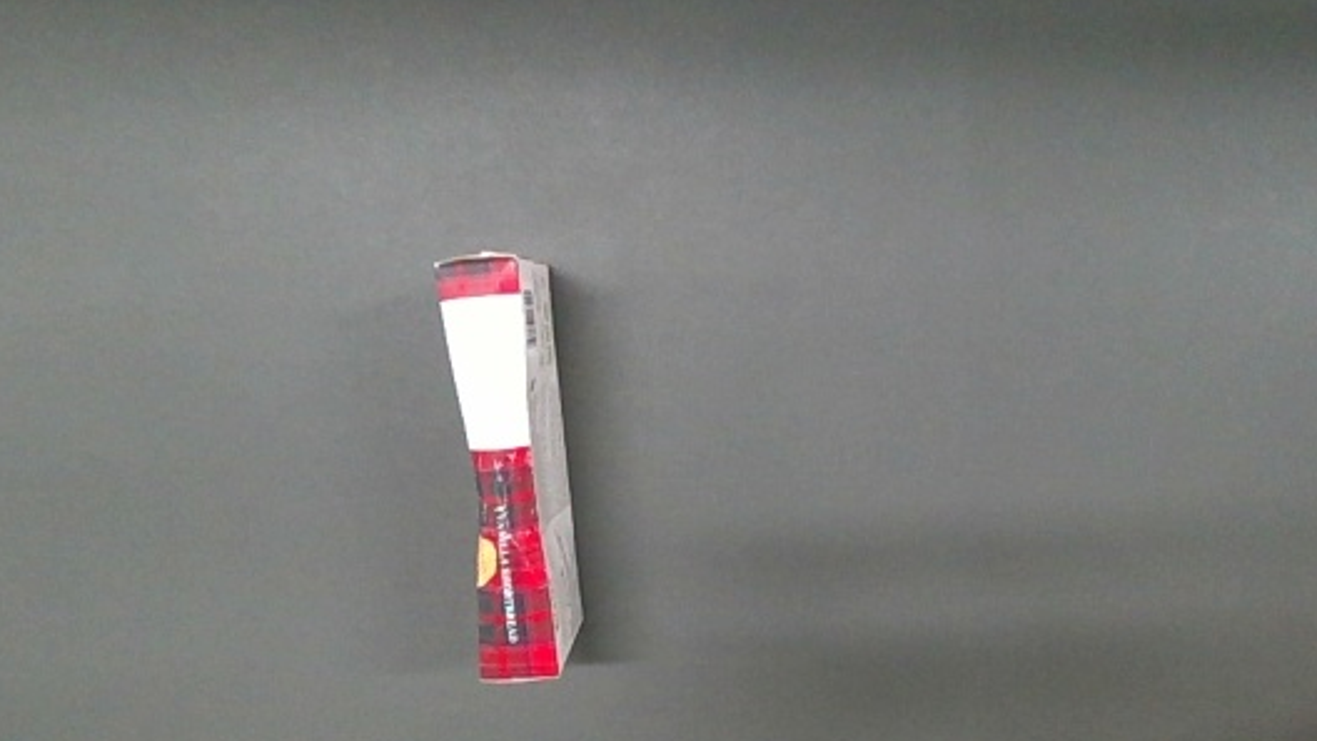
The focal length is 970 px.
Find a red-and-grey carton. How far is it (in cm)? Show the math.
Pixel: (515, 470)
Edges: (489, 252), (538, 680)
Span in the image = sqrt((538 - 489)**2 + (680 - 252)**2) = 431 px
Actual span ~ 21.2 cm
Depth = focal length * actual span / span in the image = 970 * 21.2 / 431 = 47.7 cm
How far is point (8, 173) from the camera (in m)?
0.511
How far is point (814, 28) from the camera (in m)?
0.498
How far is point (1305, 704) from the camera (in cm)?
56.6
